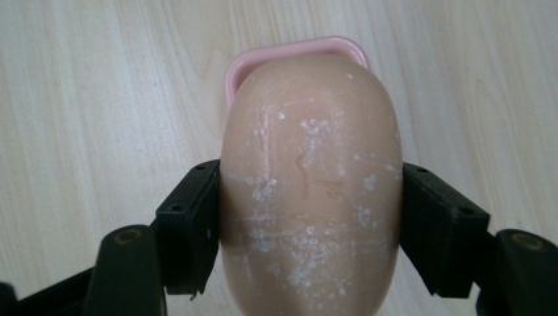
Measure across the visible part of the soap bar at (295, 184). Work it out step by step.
Physical span ~ 5.1 cm
Opposite edges: (220, 184), (400, 184)
Span in the image = 400 - 220 = 180 px
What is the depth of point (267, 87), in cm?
7.6
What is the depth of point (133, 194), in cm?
19.4
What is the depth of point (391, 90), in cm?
19.7
